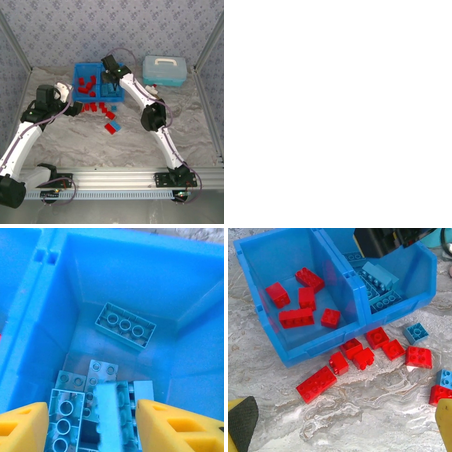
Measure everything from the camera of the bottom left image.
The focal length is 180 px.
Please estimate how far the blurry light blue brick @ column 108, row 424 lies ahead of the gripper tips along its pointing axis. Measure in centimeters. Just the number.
4
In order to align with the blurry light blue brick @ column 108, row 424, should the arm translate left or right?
right
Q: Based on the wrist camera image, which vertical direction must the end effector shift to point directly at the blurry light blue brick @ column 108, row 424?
down
